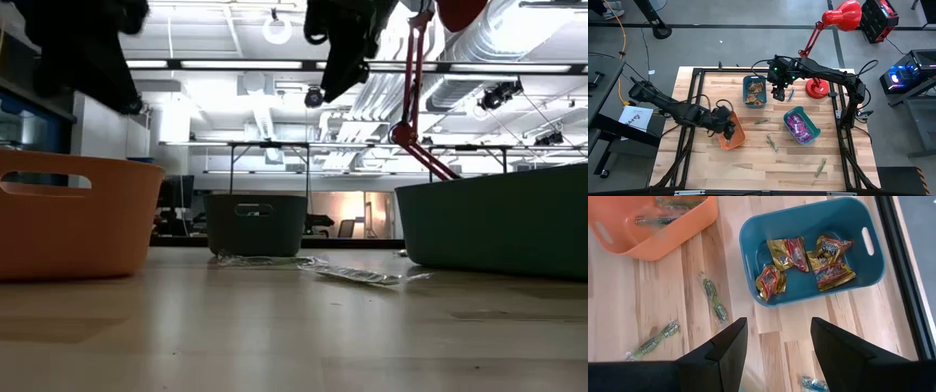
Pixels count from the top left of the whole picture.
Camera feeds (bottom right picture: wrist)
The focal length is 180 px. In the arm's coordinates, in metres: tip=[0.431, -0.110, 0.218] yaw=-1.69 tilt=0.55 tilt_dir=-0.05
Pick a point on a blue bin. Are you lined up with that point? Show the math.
Blue bin: pixel (813, 247)
Going straight down, the gripper lands at: (776, 326)
Error right in the image: about 0.074 m
Error up in the image: about 0.150 m
Image right, in the arm's axes = (cos(yaw), sin(yaw)) = (cos(-1.69), sin(-1.69)) = (-0.119, -0.993)
Image up, in the arm's axes = (-sin(yaw), cos(yaw)) = (0.993, -0.119)
Move = error right * image right + error up * image up = 0.074 * (-0.119, -0.993) + 0.150 * (0.993, -0.119) = (0.140, -0.091) m
Target = tip + move = (0.431, -0.110) + (0.140, -0.091) = (0.571, -0.201) m
Distance to move = sqrt(0.140^2 + (-0.091)^2) = 0.167 m
Lined up (within 0.02 m)? 0.167 >= 0.02, so no
